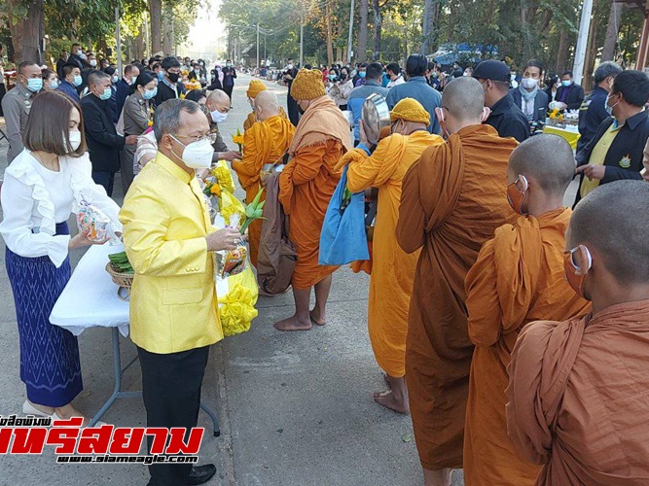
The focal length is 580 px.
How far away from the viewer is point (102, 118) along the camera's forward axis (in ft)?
20.6

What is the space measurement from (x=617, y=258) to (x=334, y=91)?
12988 mm

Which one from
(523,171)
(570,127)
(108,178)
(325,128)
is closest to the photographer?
(523,171)

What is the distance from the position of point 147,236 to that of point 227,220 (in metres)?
1.82

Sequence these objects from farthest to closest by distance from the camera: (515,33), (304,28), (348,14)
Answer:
(304,28), (348,14), (515,33)

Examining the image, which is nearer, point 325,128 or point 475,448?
point 475,448

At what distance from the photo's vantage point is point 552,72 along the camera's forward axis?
30252mm

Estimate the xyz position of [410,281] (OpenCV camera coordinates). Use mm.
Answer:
(471, 212, 3249)

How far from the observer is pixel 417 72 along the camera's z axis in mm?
7729

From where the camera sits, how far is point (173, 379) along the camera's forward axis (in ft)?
8.04

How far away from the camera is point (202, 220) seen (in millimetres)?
2435

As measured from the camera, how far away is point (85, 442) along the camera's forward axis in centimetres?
304

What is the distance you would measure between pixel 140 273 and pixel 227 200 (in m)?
2.30

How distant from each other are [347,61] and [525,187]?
3438 centimetres

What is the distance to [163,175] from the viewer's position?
89.8 inches

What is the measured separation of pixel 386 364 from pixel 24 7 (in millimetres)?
12087

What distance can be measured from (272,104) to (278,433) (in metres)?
2.67

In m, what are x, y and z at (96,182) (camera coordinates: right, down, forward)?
(-2.60, -0.69, 6.58)

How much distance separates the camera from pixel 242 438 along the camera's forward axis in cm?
316

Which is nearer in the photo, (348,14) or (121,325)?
(121,325)

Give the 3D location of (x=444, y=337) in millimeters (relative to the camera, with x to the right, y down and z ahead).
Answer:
(523, 416, 2587)

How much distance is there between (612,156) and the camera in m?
3.72
